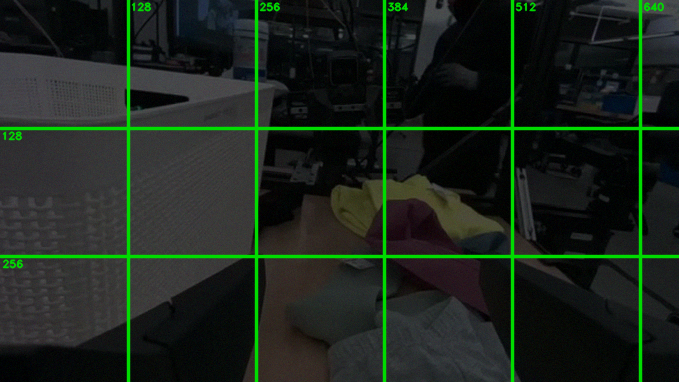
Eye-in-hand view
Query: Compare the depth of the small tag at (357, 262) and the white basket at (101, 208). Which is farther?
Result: The more distant is the small tag.
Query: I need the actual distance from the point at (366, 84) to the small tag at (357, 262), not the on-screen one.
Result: Around 0.283 m, point to point.
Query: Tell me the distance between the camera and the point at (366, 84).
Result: It's about 0.595 m away.
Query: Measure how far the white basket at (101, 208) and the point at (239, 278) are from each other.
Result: Somewhere around 0.079 m.
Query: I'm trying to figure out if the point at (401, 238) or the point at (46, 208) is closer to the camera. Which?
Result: The point at (46, 208) is closest.
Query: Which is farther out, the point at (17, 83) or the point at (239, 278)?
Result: The point at (17, 83), by depth.
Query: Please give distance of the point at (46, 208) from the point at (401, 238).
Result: Roughly 0.419 m in a straight line.
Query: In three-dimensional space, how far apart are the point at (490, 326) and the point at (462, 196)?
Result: I'd say 0.486 m.
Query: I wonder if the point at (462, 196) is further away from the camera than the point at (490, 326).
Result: Yep.
